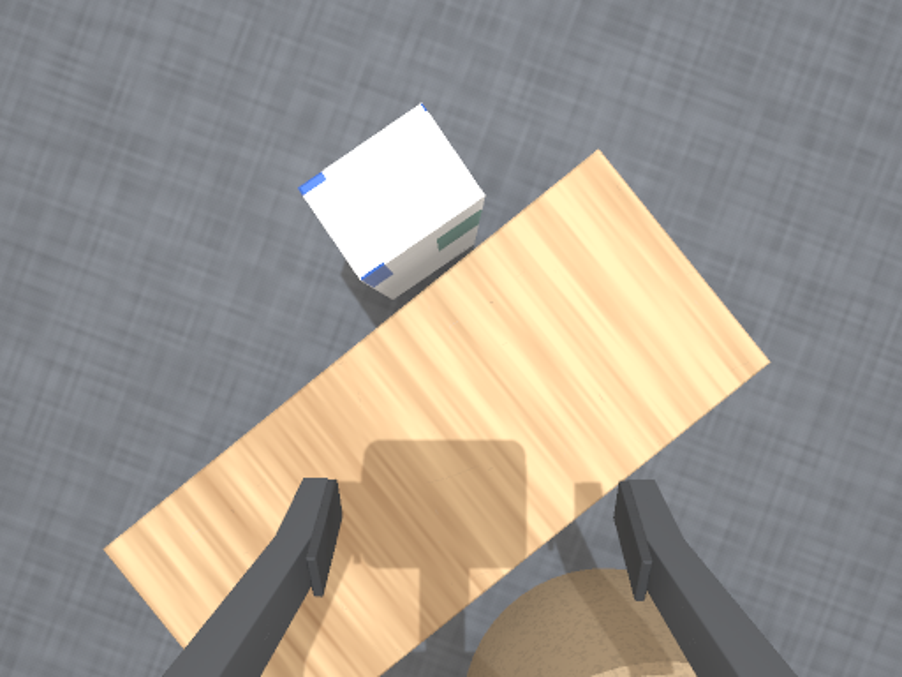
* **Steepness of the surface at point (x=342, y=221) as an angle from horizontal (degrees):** 0
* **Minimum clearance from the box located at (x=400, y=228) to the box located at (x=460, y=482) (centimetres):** 0.8
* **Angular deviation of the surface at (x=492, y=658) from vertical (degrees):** 1
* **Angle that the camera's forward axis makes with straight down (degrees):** 0
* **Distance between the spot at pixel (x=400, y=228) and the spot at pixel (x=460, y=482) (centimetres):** 9.1
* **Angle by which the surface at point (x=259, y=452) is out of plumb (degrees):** 90
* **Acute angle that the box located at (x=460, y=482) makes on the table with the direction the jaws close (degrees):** 39
